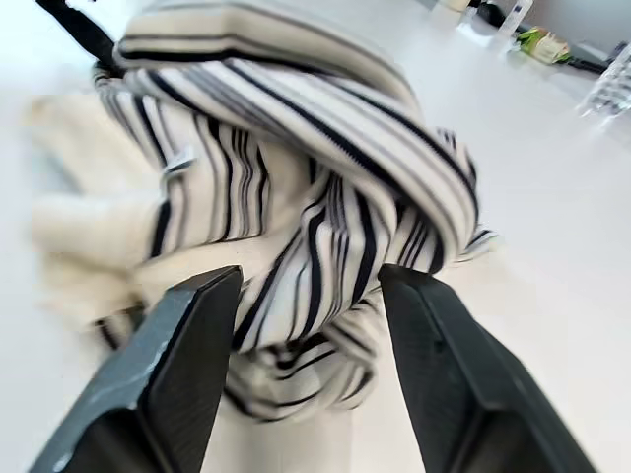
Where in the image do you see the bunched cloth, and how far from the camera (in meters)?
(296, 168), 0.126 meters

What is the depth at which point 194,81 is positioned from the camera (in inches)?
4.79

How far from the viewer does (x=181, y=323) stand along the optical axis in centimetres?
6.3

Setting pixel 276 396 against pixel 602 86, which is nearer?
pixel 276 396

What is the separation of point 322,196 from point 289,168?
0.77 inches

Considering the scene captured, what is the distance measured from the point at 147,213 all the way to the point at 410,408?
0.336ft

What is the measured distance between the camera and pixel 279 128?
0.113 meters

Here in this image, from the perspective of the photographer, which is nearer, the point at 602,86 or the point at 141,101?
the point at 141,101

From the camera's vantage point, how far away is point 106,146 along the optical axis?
12.2 cm

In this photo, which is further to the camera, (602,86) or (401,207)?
(602,86)

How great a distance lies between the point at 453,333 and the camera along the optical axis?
0.060 m

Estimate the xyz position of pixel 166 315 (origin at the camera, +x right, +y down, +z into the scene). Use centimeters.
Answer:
(-3.3, 1.4, 6.6)

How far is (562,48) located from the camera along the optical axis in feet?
2.021

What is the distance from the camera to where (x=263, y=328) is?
104mm

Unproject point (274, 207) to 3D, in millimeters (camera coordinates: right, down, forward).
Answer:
(-17, -20, 129)

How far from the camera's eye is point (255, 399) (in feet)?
0.334

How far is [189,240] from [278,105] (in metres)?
0.061

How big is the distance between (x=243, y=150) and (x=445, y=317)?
101 millimetres
